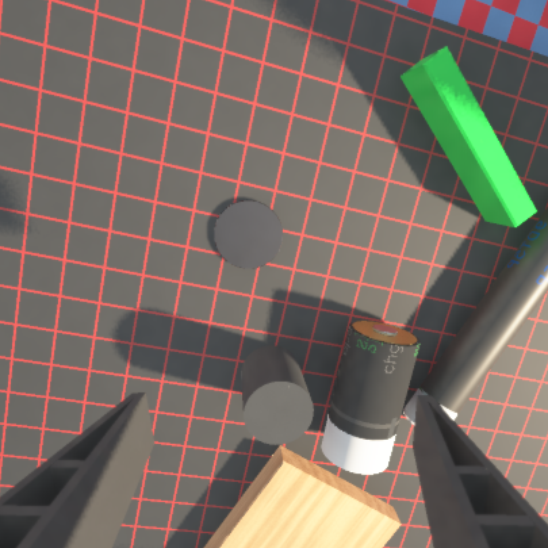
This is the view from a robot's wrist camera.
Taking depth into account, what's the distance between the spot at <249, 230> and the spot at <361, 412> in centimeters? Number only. 7
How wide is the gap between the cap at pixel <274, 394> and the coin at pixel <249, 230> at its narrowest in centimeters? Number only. 3
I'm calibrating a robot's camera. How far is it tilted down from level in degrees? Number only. 76
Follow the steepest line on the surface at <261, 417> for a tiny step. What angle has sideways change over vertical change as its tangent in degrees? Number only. 90
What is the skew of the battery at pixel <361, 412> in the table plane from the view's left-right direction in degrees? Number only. 80
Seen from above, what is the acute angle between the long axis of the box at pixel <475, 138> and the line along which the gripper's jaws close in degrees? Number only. 54
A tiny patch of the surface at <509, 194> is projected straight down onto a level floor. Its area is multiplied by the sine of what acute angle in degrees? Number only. 89
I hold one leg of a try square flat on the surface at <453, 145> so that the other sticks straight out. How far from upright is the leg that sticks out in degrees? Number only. 90
